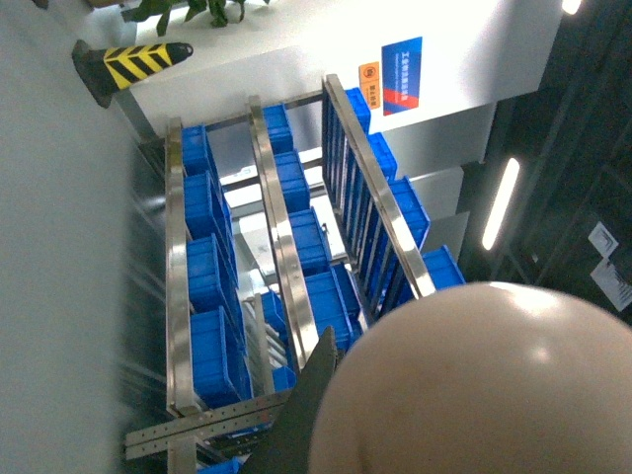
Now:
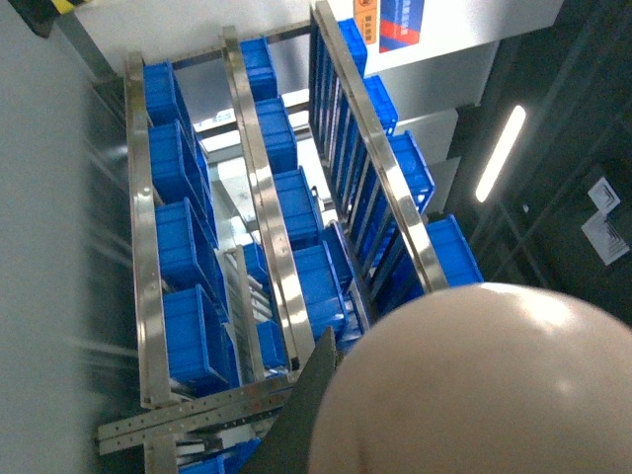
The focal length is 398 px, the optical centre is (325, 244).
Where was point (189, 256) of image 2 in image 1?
[213, 282]
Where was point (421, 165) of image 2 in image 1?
[417, 204]
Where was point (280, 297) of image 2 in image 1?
[293, 316]
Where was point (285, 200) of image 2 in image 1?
[298, 235]
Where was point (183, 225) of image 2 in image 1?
[209, 256]
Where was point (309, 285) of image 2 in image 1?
[318, 305]
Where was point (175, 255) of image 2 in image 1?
[202, 281]
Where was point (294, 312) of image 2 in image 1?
[305, 327]
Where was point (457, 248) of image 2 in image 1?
[450, 273]
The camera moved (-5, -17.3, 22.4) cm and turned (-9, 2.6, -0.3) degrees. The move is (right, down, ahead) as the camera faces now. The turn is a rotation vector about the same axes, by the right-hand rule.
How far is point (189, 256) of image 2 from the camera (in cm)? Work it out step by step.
In image 1: (213, 282)
Lens distortion: small
With the camera's turn undone = (213, 282) rotated by (9, -2.6, 0.3) degrees = (193, 219)
Parallax in y = 219 - 256 = -37 px
Pixels from centre = 219 - 244 = -25 px
Depth = (focal length × move down - pixels from centre × move ahead) / parallax = (398 × (-17.3) - (-25) × 22.4) / (-37) = (-6885.4 - (-560)) / (-37) = -6325.4 / (-37) = 171.0 cm
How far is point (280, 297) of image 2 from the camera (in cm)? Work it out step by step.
In image 1: (293, 316)
Lens distortion: small
With the camera's turn undone = (293, 316) rotated by (9, -2.6, 0.3) degrees = (275, 253)
Parallax in y = 253 - 297 = -44 px
Pixels from centre = 253 - 244 = 9 px
Depth = (focal length × move down - pixels from centre × move ahead) / parallax = (398 × (-17.3) - 9 × 22.4) / (-44) = (-6885.4 - 201.6) / (-44) = -7087 / (-44) = 161.1 cm
